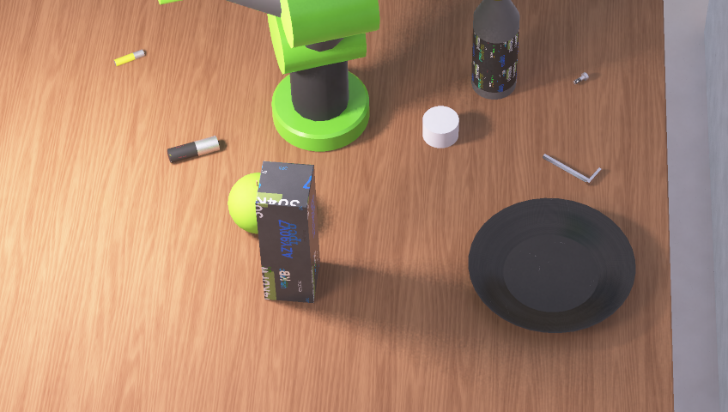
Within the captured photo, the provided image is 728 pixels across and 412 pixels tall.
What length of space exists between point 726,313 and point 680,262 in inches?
9.89

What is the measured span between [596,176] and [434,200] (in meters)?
0.223

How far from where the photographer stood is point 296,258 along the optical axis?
2.713 m

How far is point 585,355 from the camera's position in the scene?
272.9 centimetres

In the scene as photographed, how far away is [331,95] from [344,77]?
1.19 inches

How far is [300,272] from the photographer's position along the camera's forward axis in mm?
2736

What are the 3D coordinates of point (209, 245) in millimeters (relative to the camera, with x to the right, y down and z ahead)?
(-206, 52, 2850)

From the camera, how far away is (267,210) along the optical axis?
103.93 inches

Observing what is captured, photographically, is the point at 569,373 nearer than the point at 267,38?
Yes

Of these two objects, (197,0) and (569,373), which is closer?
(569,373)

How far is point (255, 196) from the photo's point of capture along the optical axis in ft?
9.205

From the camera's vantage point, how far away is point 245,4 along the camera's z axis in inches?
109.40

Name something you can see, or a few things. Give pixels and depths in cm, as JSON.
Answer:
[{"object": "battery", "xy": [129, 57], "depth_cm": 304.6}, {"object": "plate", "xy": [551, 265], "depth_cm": 281.3}]

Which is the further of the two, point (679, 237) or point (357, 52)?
point (679, 237)

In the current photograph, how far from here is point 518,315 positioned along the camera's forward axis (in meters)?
2.752

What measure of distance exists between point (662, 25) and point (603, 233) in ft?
1.322

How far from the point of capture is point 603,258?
281.3cm

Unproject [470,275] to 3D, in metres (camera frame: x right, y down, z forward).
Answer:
(0.139, 0.091, 2.780)
